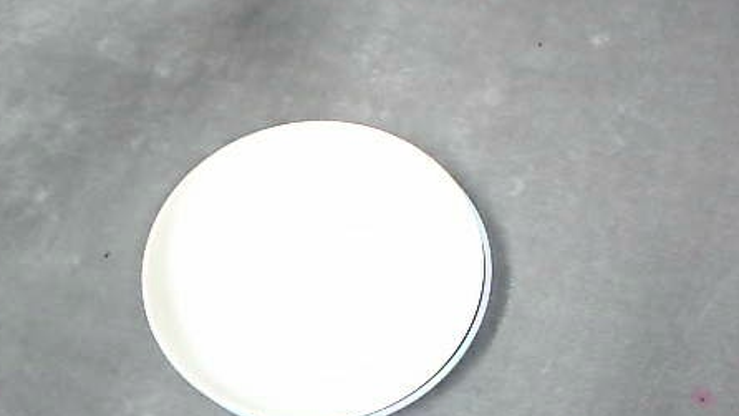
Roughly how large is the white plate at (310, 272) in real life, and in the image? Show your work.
Real span ≈ 20.3 cm
Edges: (200, 392), (432, 159)
Span in the image = sqrt((432 - 200)^2 + (392 - 159)^2) = 329 px
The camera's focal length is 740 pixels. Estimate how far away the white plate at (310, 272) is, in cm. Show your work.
Distance from the camera = focal length * real span / span in the image = 740 * 20.3 / 329 = 45.7 cm
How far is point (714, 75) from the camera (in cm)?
50.2
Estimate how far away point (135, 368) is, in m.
0.46
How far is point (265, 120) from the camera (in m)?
0.55
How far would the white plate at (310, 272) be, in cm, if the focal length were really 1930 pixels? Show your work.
Distance from the camera = focal length * real span / span in the image = 1930 * 20.3 / 329 = 119.1 cm
